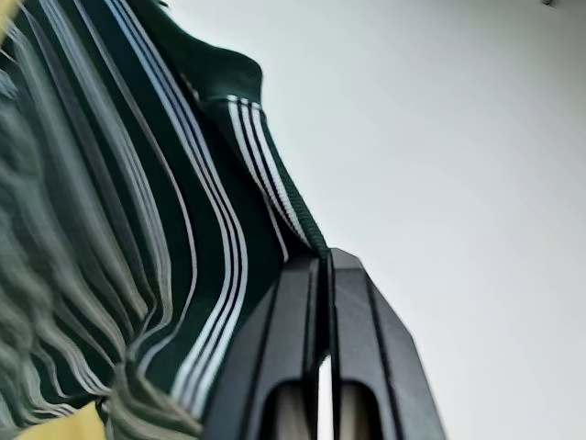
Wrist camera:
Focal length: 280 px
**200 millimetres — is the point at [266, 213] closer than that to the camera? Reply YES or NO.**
YES

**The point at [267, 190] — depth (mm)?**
About 88 millimetres from the camera.

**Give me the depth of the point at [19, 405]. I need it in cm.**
Roughly 16.8 centimetres.

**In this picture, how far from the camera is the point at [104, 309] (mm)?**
I'd estimate 153 millimetres.

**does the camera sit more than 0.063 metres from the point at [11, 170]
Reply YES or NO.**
YES

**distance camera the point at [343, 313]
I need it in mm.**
Estimated at 64 millimetres.

